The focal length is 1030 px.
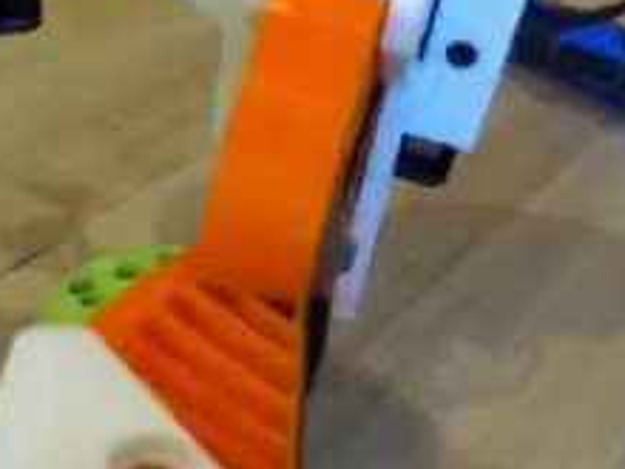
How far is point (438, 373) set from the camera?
0.408 metres

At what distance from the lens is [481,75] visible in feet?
0.805

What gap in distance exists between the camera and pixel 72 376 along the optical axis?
11.8 centimetres

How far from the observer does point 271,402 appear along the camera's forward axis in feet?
0.415

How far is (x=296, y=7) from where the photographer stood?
0.481 feet

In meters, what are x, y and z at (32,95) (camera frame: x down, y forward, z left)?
(-0.074, 0.542, 0.148)

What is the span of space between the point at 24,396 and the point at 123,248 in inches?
13.28

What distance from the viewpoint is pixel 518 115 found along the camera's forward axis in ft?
1.886

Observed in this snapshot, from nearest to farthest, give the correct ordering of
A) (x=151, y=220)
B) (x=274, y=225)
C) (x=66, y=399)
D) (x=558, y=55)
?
(x=66, y=399) < (x=274, y=225) < (x=151, y=220) < (x=558, y=55)

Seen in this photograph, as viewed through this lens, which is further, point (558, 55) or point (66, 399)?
point (558, 55)

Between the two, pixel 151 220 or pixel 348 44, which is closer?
pixel 348 44

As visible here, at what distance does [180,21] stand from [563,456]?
36.3 centimetres

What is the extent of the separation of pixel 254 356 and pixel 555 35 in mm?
486

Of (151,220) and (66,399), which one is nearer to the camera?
(66,399)

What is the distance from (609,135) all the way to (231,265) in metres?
0.448

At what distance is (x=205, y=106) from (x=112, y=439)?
0.448m

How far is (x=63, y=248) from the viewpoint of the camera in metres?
0.445

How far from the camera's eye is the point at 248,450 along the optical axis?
0.383 feet

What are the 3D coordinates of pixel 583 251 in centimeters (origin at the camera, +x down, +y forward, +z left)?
(0.8, 48.0, -12.4)

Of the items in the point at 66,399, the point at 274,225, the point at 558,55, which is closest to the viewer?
the point at 66,399

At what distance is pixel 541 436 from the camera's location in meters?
0.388

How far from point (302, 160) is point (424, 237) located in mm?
343

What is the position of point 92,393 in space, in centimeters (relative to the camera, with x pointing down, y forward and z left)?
(1.8, 11.6, 2.5)
